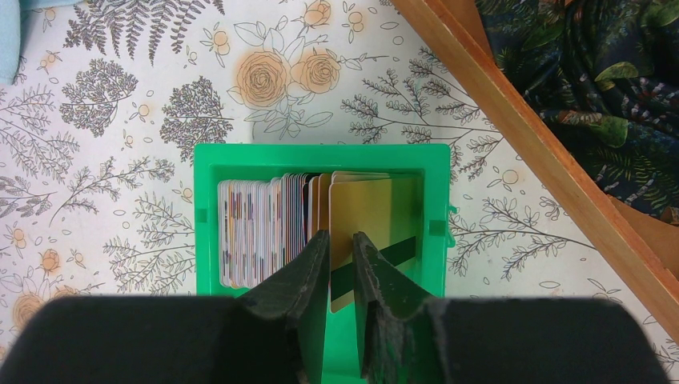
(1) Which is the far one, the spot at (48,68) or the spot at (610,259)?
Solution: the spot at (48,68)
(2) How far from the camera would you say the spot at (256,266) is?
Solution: 16.7 centimetres
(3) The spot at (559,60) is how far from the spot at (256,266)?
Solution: 17.7 centimetres
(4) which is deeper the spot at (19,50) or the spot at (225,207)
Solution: the spot at (19,50)
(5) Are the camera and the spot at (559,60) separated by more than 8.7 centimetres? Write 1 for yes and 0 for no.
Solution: 1
